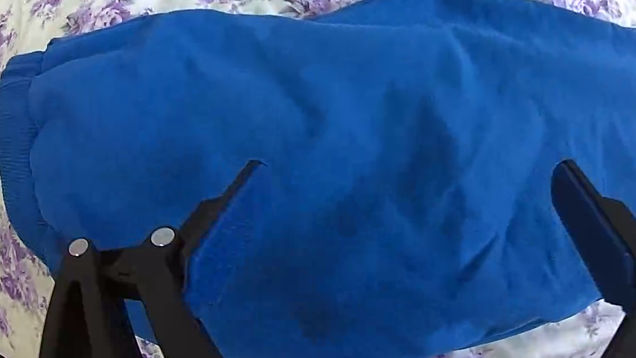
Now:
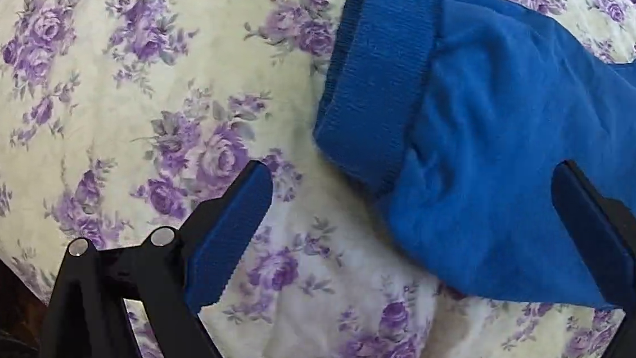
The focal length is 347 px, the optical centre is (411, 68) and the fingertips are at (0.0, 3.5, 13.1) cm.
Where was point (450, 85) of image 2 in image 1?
[45, 165]
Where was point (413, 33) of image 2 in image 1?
[5, 133]
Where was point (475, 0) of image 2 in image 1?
[65, 58]
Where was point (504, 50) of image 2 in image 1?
[79, 103]
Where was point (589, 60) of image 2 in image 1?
[257, 36]
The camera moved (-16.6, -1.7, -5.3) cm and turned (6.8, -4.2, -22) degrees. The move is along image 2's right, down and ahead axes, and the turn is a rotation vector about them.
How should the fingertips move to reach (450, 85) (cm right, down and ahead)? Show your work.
Match in image 1: (45, 165)
Lens distortion: too large to triangulate
Depth: about 13.6 cm
Right of the camera = (x - centre x) * depth / focal length = (450 - 411) * 13.6 / 347 = 1.5 cm
Down from the camera = (y - centre y) * depth / focal length = (85 - 68) * 13.6 / 347 = 0.7 cm
From the fingertips = (right, down, depth) - fingertips = (1.5, 0.7, 13.6) - (0.0, 3.5, 13.1) = (1.5, -2.8, 0.5) cm
Between the fingers? no
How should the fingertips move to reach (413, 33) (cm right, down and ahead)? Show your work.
Match in image 1: (5, 133)
Lens distortion: too large to triangulate
Depth: about 13.8 cm
Right of the camera = (x - centre x) * depth / focal length = (413 - 411) * 13.8 / 347 = 0.1 cm
Down from the camera = (y - centre y) * depth / focal length = (33 - 68) * 13.8 / 347 = -1.4 cm
From the fingertips = (right, down, depth) - fingertips = (0.1, -1.4, 13.8) - (0.0, 3.5, 13.1) = (0.1, -4.9, 0.7) cm
Between the fingers? no
